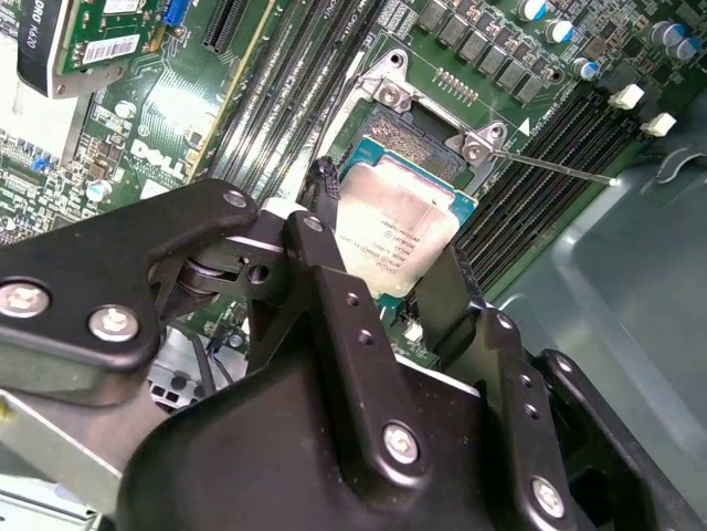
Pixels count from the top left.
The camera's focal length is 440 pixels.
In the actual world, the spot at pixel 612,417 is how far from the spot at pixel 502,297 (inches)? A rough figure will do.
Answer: 6in
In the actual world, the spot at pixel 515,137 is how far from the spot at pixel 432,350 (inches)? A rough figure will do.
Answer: 5in
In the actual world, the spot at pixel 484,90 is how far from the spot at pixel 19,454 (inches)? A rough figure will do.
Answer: 8in
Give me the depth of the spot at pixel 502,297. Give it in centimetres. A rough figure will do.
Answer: 25cm
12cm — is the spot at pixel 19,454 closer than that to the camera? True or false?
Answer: true
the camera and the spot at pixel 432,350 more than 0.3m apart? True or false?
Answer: false
